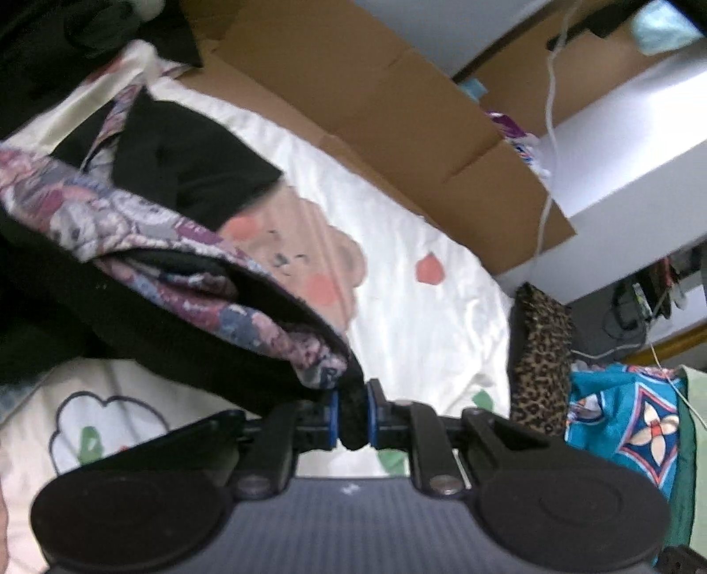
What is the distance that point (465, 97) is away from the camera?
1.373 feet

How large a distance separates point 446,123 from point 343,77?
0.605 ft

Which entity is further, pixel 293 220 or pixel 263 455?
pixel 293 220

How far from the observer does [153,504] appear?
0.156 ft

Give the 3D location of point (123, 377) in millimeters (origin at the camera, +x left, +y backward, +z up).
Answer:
(175, -208, -52)

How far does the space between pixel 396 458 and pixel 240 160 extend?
14.23 inches

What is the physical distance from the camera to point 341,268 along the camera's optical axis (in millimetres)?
387

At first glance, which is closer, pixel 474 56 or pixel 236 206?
pixel 236 206

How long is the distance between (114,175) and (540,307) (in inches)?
26.37

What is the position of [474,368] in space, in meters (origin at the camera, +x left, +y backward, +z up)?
(-0.188, -0.469, -0.088)

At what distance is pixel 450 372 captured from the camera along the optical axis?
440mm

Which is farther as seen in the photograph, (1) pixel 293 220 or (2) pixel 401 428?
(1) pixel 293 220

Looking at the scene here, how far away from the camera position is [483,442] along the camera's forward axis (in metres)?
0.074

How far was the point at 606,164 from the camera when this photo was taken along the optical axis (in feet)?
1.472

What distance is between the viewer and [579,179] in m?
0.505

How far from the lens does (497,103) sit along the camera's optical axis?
0.620 m

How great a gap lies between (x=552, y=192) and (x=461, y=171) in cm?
23.4
